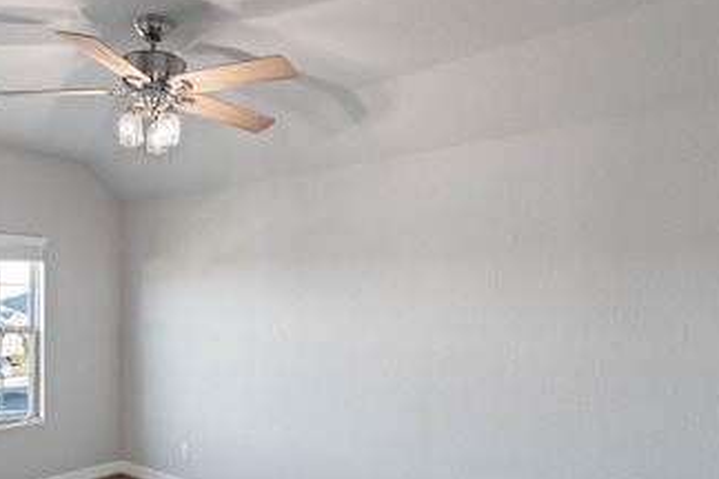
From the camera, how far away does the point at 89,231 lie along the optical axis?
4.85 m

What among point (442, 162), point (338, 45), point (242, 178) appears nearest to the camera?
point (338, 45)

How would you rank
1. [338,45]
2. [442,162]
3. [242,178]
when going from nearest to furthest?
[338,45] < [442,162] < [242,178]

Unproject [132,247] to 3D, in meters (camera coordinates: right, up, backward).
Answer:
(-1.85, -0.06, -5.06)

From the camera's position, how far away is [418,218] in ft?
12.4

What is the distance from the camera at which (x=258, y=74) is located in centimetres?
234

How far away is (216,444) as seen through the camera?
443 cm

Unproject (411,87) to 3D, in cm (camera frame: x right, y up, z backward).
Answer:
(22, 71, -336)

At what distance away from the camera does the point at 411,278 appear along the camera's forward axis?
3.75 meters

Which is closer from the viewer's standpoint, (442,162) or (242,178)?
(442,162)

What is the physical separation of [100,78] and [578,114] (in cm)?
223

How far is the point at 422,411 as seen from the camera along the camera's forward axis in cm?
364

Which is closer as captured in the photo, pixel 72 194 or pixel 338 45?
pixel 338 45

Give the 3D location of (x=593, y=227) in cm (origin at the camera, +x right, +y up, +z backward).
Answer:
(104, 3, -328)

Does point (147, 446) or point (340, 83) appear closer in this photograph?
point (340, 83)

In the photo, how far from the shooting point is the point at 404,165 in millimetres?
3843

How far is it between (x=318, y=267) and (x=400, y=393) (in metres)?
0.94

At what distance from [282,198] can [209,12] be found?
74.3 inches

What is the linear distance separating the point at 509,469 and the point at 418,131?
5.88 ft

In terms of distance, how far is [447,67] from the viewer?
126 inches

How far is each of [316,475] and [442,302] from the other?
137 cm

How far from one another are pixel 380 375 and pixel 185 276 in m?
1.78

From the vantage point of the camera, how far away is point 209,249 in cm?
463
